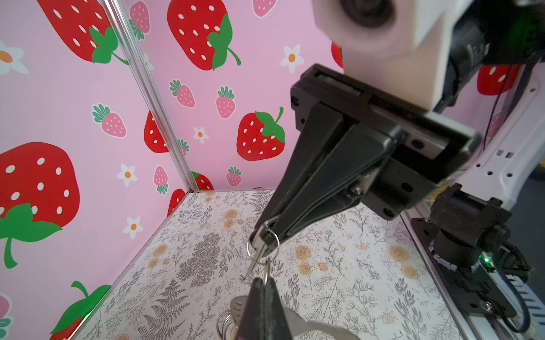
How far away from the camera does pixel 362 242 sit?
446 millimetres

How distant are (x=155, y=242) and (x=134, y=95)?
0.440 metres

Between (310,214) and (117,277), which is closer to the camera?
(310,214)

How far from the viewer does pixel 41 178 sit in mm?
393

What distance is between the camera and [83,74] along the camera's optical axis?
0.474 m

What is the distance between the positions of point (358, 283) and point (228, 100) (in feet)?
1.895

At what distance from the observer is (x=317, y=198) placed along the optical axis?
0.335 feet

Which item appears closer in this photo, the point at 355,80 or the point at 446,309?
the point at 355,80

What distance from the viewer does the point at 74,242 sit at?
440mm

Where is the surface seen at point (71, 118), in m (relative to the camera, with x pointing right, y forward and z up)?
(-0.452, 0.448, 0.134)

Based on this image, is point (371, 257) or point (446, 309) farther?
point (371, 257)

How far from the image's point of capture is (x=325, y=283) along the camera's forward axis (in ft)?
1.282

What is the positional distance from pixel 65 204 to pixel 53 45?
13.07 inches

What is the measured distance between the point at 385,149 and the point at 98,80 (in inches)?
27.24

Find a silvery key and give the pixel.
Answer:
[254, 257]

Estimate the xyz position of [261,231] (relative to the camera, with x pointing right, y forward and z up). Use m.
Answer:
(-0.002, 0.108, -0.028)

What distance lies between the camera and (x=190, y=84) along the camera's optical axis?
61.5 centimetres

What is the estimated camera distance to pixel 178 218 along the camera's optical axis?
660mm
